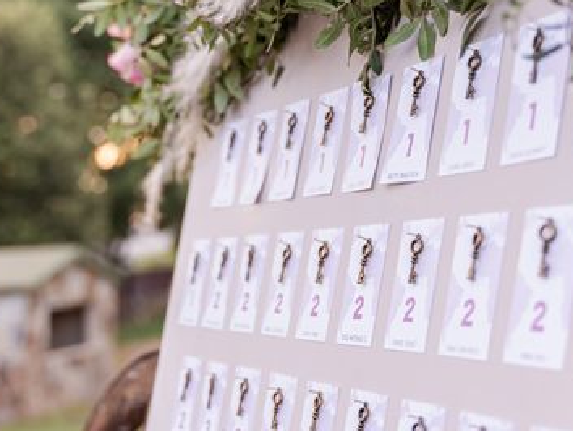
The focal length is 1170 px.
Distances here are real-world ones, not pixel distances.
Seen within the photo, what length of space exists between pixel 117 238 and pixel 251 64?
1604cm

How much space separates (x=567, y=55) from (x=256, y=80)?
0.44 m

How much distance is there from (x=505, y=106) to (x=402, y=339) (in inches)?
6.6

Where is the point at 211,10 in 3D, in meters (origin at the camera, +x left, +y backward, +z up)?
(0.06, -0.90, 0.16)

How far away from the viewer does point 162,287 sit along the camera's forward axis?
17436 mm

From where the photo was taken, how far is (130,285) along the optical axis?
16.6 metres

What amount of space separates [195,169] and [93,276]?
10.1 metres

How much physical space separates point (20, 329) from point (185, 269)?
30.1 ft

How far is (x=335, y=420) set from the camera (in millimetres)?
832

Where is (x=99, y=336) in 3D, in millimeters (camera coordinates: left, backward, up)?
(1797, -11230, -1160)

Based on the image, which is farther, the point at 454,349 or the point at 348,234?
the point at 348,234

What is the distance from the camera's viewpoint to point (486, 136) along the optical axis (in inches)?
28.7

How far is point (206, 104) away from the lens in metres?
1.14

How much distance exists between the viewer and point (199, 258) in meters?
1.11

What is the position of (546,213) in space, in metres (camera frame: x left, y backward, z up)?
(-0.15, -0.67, 0.00)

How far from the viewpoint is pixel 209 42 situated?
1.02 meters

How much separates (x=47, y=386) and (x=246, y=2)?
9936 mm

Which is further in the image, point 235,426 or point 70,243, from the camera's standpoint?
point 70,243

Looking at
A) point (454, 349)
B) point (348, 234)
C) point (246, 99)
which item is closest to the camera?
point (454, 349)

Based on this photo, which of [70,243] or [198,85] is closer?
[198,85]

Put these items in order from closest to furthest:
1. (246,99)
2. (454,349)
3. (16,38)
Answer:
1. (454,349)
2. (246,99)
3. (16,38)

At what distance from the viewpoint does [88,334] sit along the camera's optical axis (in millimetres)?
11116

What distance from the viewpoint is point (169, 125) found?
122 centimetres
